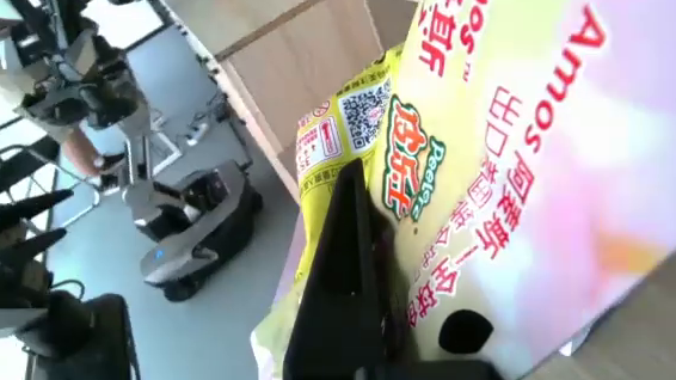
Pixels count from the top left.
### Depth estimate for the spot at pixel x=343, y=2, please. (Unit: cm) Leave out the unit.
79.5

### hey which is further back, the spot at pixel x=331, y=43 or the spot at pixel x=68, y=331
spot at pixel x=331, y=43

### which is nearer, the spot at pixel x=80, y=378 or the spot at pixel x=300, y=32
spot at pixel x=80, y=378

